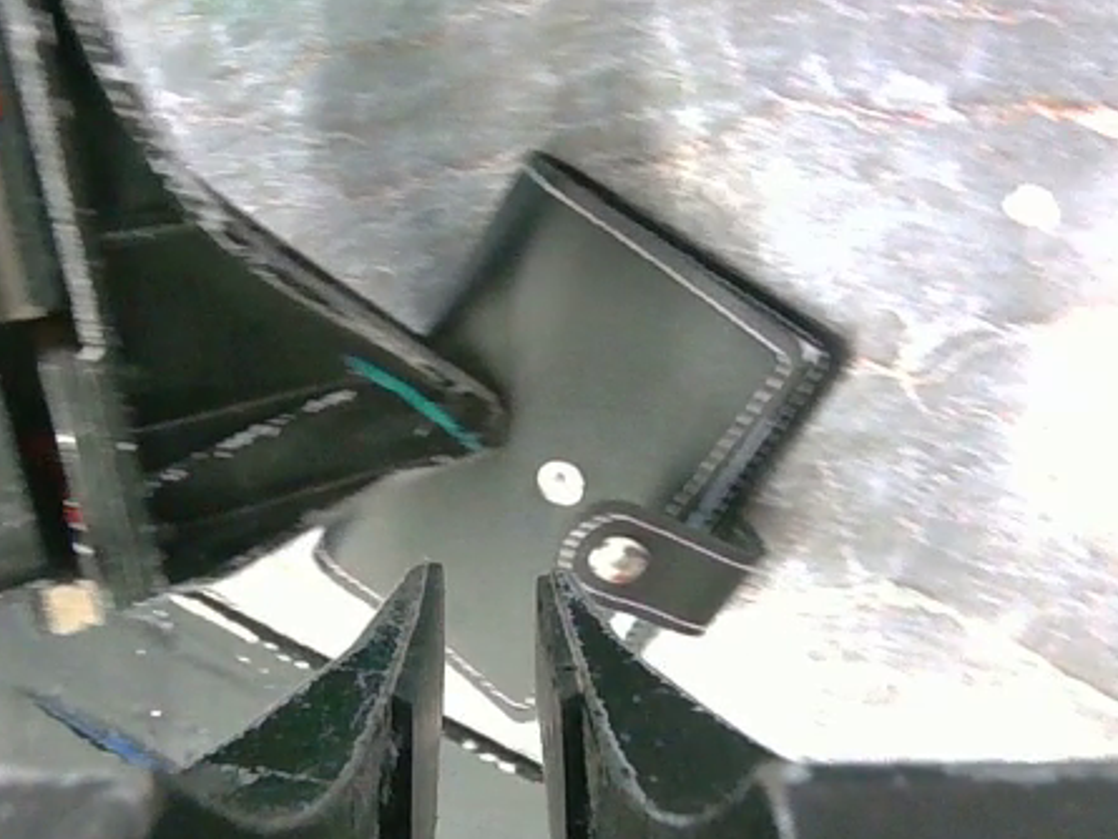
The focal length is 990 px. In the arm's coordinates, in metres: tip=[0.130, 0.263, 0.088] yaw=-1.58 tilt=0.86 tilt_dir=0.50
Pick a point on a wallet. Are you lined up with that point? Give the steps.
Wallet: pixel (659, 383)
Where the gripper would land if lowered straight down: (611, 529)
Gap right in the image ≈ 0.005 m
Gap up in the image ≈ 0.028 m
Image right, in the arm's axes = (cos(yaw), sin(yaw)) = (cos(-1.58), sin(-1.58)) = (-0.009, -1.000)
Image up, in the arm's axes = (-sin(yaw), cos(yaw)) = (1.000, -0.009)
Move = gap right × image right + gap up × image up = 0.005 × (-0.009, -1.000) + 0.028 × (1.000, -0.009) = (0.028, -0.005) m
New position = tip + move = (0.130, 0.263) + (0.028, -0.005) = (0.158, 0.258) m
Distance to move = √(0.028² + (-0.005)²) = 0.028 m
Lined up (within 0.02 m)? 0.028 ≥ 0.02, so no
